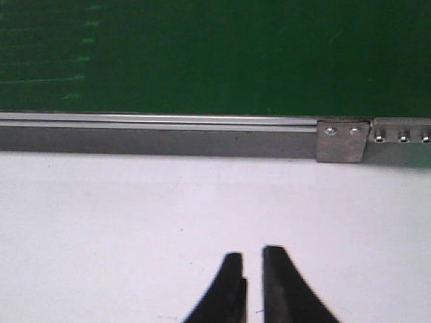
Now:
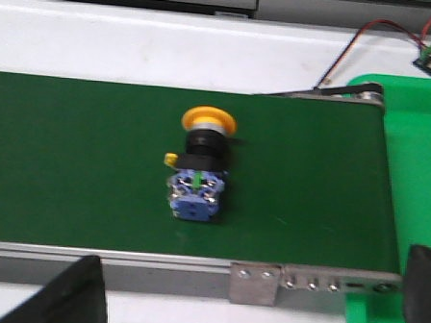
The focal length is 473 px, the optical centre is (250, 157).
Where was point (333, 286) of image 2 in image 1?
[426, 138]
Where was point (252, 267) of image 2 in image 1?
[339, 124]
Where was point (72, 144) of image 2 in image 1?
[146, 14]
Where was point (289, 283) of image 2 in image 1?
[379, 137]
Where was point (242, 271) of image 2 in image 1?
[329, 128]
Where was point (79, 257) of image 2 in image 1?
[169, 124]
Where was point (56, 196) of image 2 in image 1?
[139, 68]
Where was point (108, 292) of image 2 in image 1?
[201, 158]
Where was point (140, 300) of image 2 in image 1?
[231, 164]
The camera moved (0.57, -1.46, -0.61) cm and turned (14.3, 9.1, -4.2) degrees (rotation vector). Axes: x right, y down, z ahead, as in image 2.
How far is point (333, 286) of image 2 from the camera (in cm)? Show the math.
In image 1: (426, 138)
Lens distortion: small
Without the rotation = (426, 138) rotated by (-14.3, -9.1, 4.2) degrees = (344, 266)
Shift in y = 266 - 286 = -20 px
Pixels from centre = 266 - 157 = 109 px
Depth = (focal length * move down - pixels from centre * move ahead) / shift = (473 * (-1.46) - 109 * (-0.61)) / (-20) = (-690.58 - (-66.49)) / (-20) = -624.09 / (-20) = 31.2 cm
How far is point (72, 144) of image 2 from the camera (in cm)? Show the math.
In image 1: (146, 14)
Lens distortion: small
Without the rotation = (146, 14) rotated by (-14.3, -9.1, 4.2) degrees = (77, 123)
Shift in y = 123 - 144 = -21 px
Pixels from centre = 123 - 157 = -34 px
Depth = (focal length * move down - pixels from centre * move ahead) / shift = (473 * (-1.46) - (-34) * (-0.61)) / (-21) = (-690.58 - 20.74) / (-21) = -711.32 / (-21) = 33.9 cm
